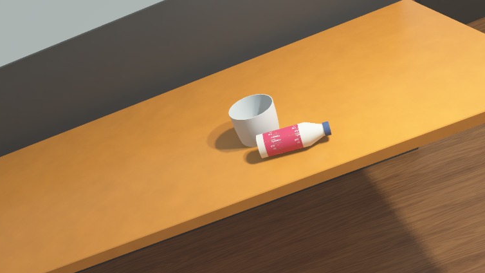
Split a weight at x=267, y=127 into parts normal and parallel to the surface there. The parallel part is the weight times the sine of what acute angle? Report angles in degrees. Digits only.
87
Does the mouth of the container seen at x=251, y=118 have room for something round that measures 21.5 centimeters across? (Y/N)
N
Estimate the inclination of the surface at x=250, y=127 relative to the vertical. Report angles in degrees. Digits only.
1
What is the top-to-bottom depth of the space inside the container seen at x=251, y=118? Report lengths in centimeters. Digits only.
7.3
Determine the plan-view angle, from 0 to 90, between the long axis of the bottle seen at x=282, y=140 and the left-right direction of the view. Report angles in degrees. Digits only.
1
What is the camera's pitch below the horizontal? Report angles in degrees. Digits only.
31
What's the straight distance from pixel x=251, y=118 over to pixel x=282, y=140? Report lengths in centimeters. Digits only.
8.8
